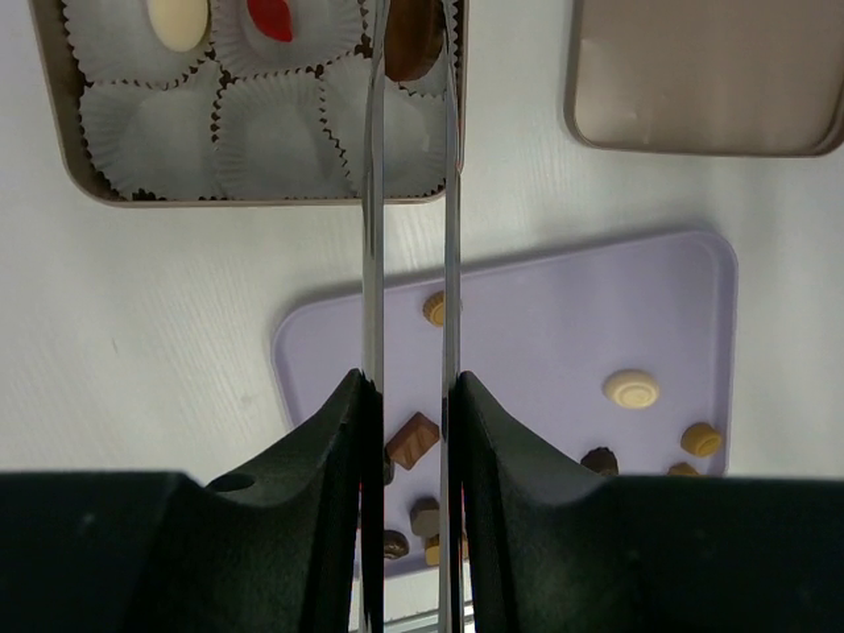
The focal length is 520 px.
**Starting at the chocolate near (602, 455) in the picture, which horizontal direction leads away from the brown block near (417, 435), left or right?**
Right.

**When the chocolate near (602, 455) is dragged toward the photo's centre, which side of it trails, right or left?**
Right.

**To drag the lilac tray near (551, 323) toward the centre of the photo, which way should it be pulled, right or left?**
Left.

